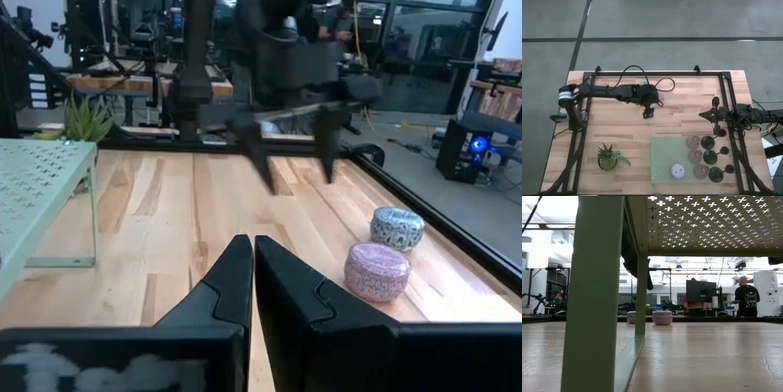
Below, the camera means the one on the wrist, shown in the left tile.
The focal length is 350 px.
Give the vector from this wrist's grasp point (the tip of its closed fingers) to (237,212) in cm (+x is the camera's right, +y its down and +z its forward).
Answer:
(-3.5, 0.5, 41.1)

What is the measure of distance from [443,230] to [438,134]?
426.6cm

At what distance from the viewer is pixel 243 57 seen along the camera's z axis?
0.359 m

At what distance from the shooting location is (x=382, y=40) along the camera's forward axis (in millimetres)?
4734

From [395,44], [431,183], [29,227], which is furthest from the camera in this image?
[395,44]

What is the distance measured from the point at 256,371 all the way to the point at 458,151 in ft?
11.408

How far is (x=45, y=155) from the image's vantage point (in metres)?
0.276

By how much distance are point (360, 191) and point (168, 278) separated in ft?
1.339

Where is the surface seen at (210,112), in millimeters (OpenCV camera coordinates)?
(-47, -77, 326)

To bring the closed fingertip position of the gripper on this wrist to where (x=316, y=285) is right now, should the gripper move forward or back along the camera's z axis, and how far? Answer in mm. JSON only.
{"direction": "back", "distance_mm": 35}

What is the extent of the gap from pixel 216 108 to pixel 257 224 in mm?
209

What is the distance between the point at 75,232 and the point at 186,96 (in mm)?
364

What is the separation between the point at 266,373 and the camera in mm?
280

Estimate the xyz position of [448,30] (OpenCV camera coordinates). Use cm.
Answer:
(225.8, -200.9, 449.4)

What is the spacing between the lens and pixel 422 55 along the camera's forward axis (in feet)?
15.359

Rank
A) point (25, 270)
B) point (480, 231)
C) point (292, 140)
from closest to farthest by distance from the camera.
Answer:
point (25, 270) → point (292, 140) → point (480, 231)

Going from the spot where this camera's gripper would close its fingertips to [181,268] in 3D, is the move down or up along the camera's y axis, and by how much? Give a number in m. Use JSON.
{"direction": "down", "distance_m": 0.062}

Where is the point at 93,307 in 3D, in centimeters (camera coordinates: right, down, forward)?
(-15.4, 10.3, 31.2)

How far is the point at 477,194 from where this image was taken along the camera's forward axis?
10.092 ft

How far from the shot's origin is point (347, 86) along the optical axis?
35.4cm

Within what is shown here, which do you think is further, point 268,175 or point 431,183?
point 431,183

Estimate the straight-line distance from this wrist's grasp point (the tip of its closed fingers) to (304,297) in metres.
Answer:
0.041

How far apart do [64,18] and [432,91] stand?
4.556 meters

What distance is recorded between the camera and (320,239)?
0.480 metres

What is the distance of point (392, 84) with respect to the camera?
5.031 meters

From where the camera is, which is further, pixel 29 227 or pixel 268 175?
pixel 268 175

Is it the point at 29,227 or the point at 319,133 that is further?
the point at 319,133
